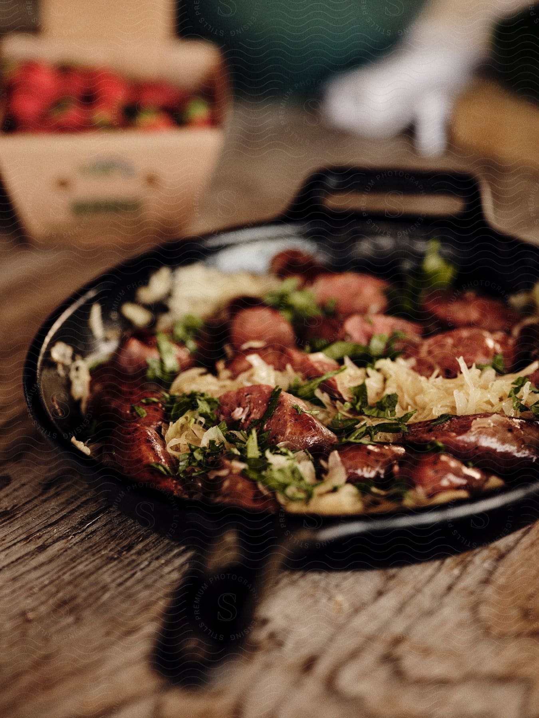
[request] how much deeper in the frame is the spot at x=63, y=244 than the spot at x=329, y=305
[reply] About 0.132 metres.
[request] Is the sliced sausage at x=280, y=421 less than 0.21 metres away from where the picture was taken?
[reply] Nope.
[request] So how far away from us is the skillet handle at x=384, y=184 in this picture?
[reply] About 0.481 metres.
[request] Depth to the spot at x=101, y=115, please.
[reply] About 0.586 metres.
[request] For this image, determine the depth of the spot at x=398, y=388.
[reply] About 0.407 metres.
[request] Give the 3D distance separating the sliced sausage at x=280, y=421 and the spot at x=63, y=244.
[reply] About 0.294 metres.
